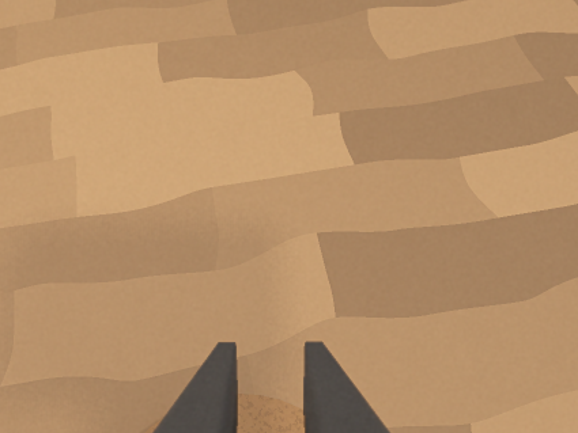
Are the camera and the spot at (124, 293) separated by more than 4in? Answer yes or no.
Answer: yes
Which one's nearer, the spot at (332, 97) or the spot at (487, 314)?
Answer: the spot at (487, 314)
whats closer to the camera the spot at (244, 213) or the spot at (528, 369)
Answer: the spot at (528, 369)
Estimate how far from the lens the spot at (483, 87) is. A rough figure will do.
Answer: ~13in
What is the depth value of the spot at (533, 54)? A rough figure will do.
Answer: ~13in
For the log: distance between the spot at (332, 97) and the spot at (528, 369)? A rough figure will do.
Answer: ~6in
